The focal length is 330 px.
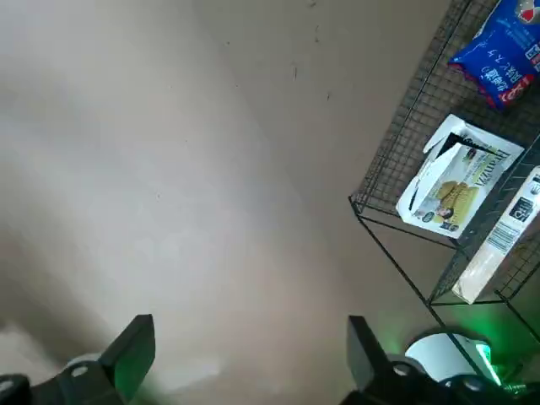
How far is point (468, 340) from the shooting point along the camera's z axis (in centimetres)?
62.1

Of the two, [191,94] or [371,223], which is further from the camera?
[371,223]

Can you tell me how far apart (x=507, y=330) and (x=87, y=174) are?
0.816m

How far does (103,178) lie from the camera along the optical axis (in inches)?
21.17

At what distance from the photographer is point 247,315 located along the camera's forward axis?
0.644 meters

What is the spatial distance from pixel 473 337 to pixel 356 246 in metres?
0.319

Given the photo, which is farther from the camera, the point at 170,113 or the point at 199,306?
the point at 199,306

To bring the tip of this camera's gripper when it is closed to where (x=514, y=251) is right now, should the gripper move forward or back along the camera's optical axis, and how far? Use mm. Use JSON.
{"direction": "forward", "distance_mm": 176}

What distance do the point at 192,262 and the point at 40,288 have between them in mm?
326

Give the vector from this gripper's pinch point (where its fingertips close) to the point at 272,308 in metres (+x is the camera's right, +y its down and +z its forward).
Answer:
(0.010, 0.148, 0.477)

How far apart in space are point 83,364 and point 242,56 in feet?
1.416

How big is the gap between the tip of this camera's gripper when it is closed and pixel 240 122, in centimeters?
37.6

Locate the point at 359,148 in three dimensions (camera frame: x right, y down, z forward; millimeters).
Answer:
(132, -84, 491)

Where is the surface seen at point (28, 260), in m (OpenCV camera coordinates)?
(-0.464, 0.108, 0.619)

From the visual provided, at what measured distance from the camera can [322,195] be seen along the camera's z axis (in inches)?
20.76

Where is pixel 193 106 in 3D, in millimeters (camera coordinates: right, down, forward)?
(-114, -143, 480)

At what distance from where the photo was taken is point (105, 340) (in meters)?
0.698

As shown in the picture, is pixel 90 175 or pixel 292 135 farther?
pixel 90 175

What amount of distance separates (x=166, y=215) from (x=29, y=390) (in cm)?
47.8

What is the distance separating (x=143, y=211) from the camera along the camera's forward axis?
55.9 cm

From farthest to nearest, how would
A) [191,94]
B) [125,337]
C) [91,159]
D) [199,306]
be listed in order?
[199,306], [91,159], [191,94], [125,337]

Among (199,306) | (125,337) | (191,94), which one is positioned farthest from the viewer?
(199,306)

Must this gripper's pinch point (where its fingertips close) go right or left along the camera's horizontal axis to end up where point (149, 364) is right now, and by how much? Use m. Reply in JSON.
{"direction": "left", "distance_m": 0.041}

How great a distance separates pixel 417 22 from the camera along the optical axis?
41.8 centimetres

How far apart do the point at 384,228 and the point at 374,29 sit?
0.981 ft

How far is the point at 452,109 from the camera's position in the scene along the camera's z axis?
45.9 centimetres

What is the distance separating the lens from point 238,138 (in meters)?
0.497
